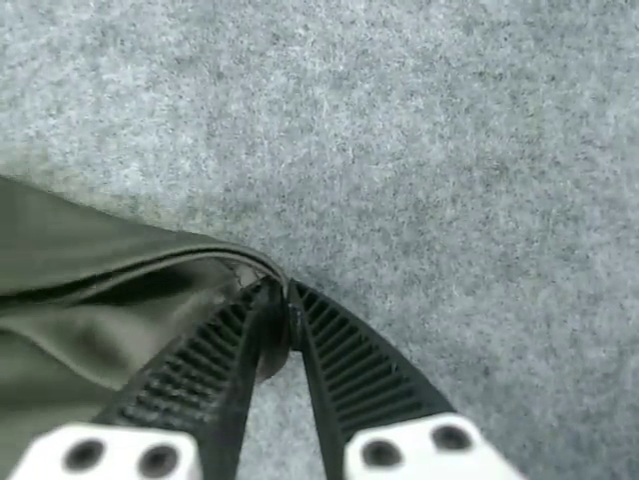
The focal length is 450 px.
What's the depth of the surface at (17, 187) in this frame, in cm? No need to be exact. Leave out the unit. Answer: 16
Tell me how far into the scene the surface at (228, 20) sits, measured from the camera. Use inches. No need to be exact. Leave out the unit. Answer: 6
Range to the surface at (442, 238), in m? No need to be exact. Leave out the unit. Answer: 0.15
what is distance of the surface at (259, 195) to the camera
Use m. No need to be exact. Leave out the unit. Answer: 0.16
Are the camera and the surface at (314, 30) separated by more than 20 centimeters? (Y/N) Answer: N
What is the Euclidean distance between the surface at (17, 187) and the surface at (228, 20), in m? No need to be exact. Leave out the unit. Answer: 0.09
